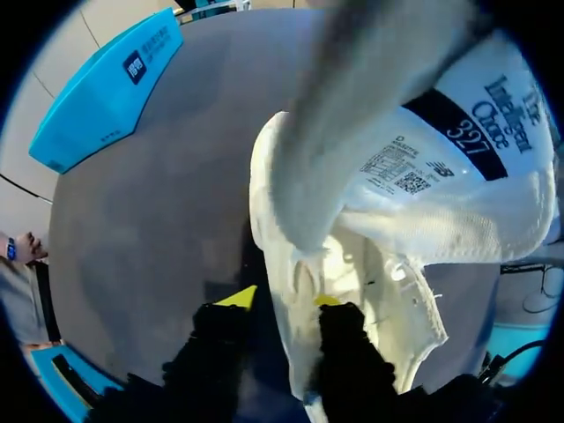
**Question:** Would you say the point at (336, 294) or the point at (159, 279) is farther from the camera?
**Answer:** Of the point at (336, 294) and the point at (159, 279), the more distant from the viewpoint is the point at (159, 279).

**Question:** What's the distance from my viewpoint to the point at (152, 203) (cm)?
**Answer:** The distance from the camera to the point at (152, 203) is 17.6 cm.

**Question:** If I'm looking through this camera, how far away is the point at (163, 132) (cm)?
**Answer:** The point at (163, 132) is at a depth of 19.9 cm.

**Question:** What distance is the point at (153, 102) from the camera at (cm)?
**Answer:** The distance between the camera and the point at (153, 102) comes out to 21.7 cm.

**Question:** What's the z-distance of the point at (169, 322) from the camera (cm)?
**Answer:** The camera is separated from the point at (169, 322) by 14.6 cm.

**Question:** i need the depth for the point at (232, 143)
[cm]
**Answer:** In this image, the depth of the point at (232, 143) is roughly 19.3 cm.

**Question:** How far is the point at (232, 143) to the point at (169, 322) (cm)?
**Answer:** The direct distance between the point at (232, 143) and the point at (169, 322) works out to 20.7 cm.

